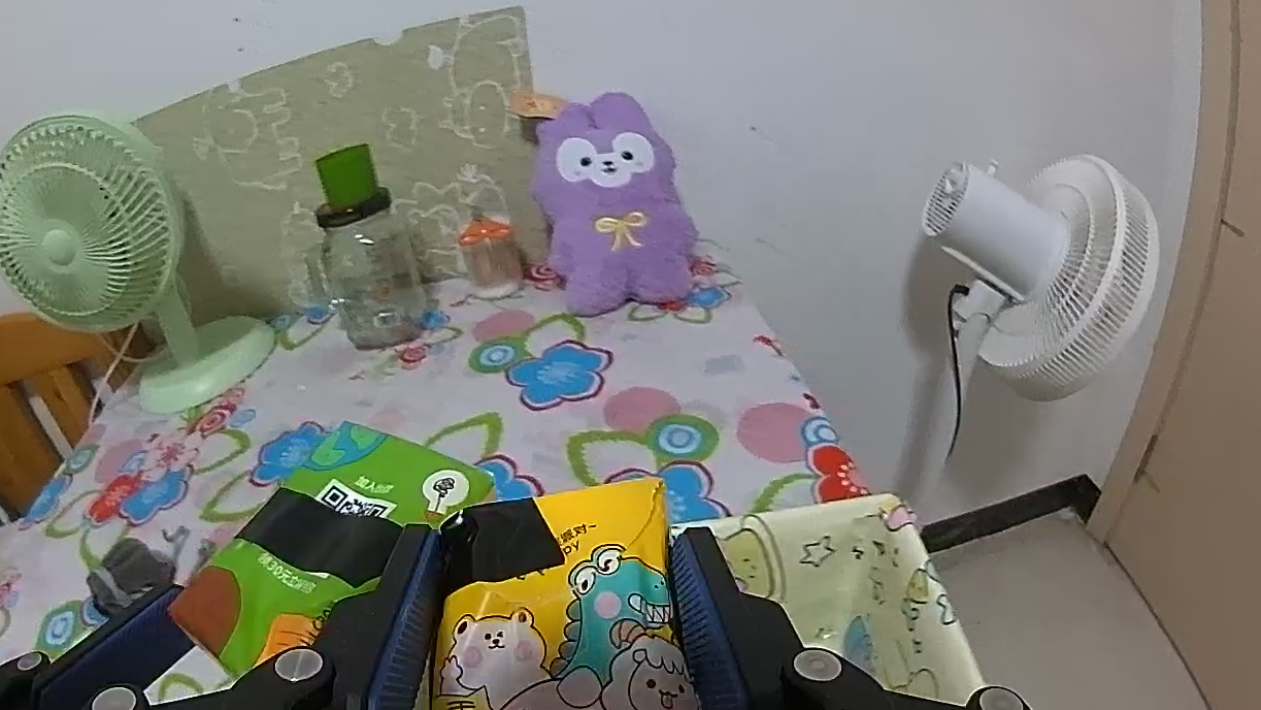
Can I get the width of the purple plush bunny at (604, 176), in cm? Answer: 12.0 cm
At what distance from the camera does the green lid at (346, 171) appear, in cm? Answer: I'd estimate 51.3 cm.
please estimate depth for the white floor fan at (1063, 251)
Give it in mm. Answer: The white floor fan at (1063, 251) sits about 496 mm away.
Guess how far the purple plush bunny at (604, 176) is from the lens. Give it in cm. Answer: Looks like 55.2 cm.
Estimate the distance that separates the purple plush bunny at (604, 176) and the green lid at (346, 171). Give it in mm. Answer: That's roughly 230 mm.
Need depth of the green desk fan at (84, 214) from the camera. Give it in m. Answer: That's 0.407 m.
